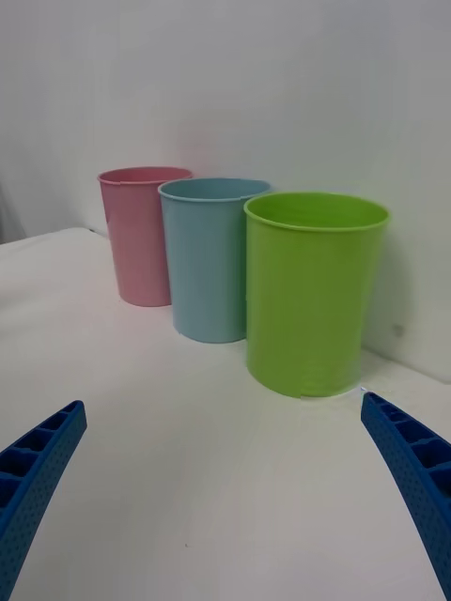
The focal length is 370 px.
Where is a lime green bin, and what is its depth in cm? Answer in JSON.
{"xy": [310, 274], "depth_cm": 38.5}
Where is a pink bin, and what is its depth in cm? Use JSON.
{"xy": [132, 205], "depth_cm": 57.9}
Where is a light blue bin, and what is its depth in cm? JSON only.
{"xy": [204, 232], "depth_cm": 48.2}
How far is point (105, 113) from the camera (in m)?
0.80
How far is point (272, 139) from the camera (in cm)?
54.1
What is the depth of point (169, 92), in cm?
64.9
